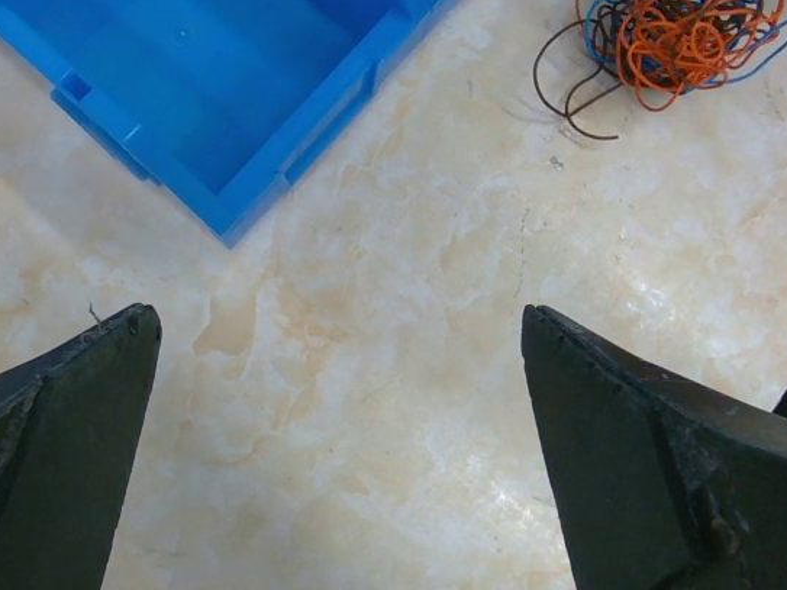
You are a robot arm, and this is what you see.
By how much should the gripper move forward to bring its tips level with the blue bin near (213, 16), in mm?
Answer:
253
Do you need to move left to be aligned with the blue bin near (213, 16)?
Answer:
Yes.
